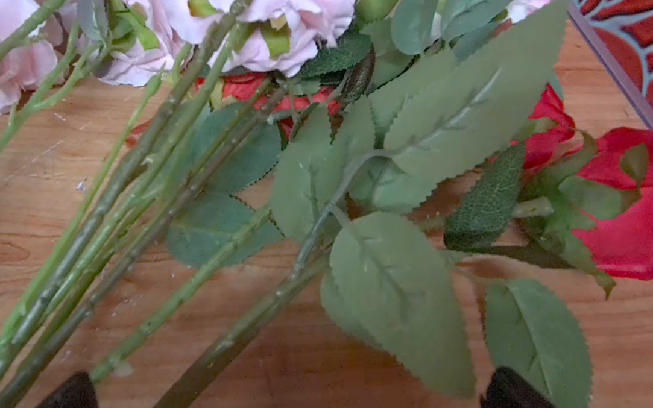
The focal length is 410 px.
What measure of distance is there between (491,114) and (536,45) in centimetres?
2.3

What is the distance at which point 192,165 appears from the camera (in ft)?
0.564

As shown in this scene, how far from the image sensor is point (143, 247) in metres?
0.170

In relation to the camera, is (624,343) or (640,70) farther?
(640,70)

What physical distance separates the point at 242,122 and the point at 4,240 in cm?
11.9

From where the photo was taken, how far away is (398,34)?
0.539ft

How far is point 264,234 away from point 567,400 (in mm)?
122

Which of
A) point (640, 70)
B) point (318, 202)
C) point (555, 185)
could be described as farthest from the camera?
point (640, 70)

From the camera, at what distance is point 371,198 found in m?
0.146

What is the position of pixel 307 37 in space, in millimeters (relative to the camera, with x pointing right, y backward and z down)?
(-8, -147, -59)

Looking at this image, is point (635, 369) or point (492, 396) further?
point (635, 369)

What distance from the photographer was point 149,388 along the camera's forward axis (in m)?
0.155

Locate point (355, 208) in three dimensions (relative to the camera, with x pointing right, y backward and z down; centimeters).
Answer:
(1.0, -15.1, 0.1)

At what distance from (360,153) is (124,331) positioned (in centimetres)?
11.5

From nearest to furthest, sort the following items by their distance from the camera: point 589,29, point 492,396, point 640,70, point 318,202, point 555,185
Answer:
point 492,396 < point 318,202 < point 555,185 < point 640,70 < point 589,29

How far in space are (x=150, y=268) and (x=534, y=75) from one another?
0.533 ft

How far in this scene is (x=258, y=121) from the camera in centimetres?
16.8

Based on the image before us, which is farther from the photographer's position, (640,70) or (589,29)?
(589,29)

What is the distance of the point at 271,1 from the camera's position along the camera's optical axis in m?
0.137

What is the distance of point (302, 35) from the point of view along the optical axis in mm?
146

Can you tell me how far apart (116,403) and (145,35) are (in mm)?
172

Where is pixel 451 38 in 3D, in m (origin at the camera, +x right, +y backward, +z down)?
(0.052, -0.171, -0.067)

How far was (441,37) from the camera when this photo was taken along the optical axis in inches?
6.72
